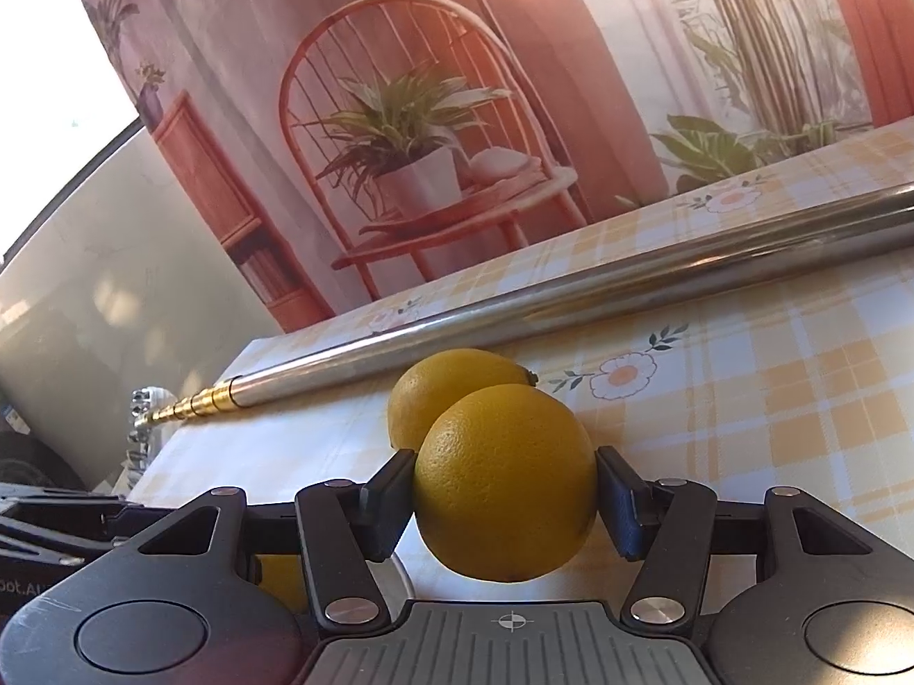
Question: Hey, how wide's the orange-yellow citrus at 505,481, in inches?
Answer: 1.8 inches.

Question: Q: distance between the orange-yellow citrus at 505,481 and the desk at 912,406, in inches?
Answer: 5.3 inches.

